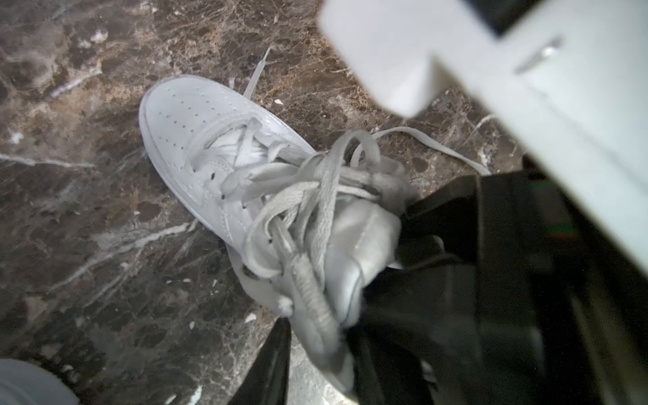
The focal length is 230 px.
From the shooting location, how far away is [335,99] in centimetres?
24.0

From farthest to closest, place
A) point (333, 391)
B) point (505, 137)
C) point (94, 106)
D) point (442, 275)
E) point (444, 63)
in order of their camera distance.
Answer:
point (505, 137) > point (94, 106) > point (333, 391) > point (442, 275) > point (444, 63)

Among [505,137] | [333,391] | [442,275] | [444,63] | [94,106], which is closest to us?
[444,63]

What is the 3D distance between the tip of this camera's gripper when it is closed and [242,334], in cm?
10.1

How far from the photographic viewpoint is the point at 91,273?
0.16 meters

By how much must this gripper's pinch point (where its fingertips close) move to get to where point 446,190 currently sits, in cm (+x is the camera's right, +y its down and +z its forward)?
(5.4, -5.3, 0.0)

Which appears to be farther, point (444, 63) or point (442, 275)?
point (442, 275)

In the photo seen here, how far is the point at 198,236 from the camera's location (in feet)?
0.59

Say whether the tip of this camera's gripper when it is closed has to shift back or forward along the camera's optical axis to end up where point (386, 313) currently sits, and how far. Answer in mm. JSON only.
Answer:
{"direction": "back", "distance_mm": 28}

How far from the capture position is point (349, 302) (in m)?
0.07

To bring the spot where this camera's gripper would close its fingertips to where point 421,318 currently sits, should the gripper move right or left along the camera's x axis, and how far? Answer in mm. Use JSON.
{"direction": "right", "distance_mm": 26}

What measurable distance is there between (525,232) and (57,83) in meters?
0.33

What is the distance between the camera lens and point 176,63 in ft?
0.73

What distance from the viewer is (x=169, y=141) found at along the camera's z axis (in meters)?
0.15

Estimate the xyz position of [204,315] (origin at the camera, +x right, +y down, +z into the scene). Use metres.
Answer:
(-0.084, 0.082, 0.167)

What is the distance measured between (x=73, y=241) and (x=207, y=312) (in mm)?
110

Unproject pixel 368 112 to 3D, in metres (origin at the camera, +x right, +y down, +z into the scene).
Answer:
(0.053, -0.084, 0.242)

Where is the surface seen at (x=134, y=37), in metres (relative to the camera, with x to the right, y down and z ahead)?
(-0.180, -0.146, 0.223)

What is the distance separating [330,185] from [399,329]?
5.0 cm

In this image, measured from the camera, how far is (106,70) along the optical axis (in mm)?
209

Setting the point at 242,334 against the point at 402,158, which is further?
the point at 402,158

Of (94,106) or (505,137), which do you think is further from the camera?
(505,137)

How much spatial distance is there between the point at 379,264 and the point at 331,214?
24 mm

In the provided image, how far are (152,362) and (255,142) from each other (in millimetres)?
156

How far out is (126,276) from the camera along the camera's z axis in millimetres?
166

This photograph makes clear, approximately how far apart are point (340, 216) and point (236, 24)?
0.857ft

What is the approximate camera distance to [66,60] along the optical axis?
8.08 inches
